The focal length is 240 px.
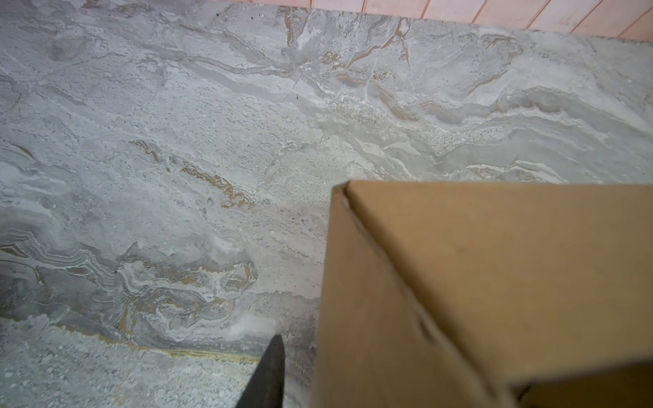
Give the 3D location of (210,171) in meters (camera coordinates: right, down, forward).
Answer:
(-0.105, -0.027, 0.209)

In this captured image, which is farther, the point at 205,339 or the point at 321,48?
the point at 321,48

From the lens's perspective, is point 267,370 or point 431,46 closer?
point 267,370

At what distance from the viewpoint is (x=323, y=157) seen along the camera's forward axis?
0.752ft

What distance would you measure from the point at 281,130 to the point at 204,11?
0.554 feet

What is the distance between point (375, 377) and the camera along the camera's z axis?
0.070 meters

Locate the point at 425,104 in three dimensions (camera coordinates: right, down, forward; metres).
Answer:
(0.105, -0.100, 0.266)

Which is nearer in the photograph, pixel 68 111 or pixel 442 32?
pixel 68 111

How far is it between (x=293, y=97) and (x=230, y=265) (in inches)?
6.54

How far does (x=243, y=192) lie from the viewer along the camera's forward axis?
0.207 metres

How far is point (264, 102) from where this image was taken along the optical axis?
0.240 m

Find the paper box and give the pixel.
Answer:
(496, 286)

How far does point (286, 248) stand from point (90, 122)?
0.210 m

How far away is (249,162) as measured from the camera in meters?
0.217

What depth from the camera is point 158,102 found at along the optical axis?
0.224 m

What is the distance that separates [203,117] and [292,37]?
134 mm

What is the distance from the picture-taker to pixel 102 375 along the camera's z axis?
0.152 metres

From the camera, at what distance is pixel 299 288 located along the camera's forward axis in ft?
0.618
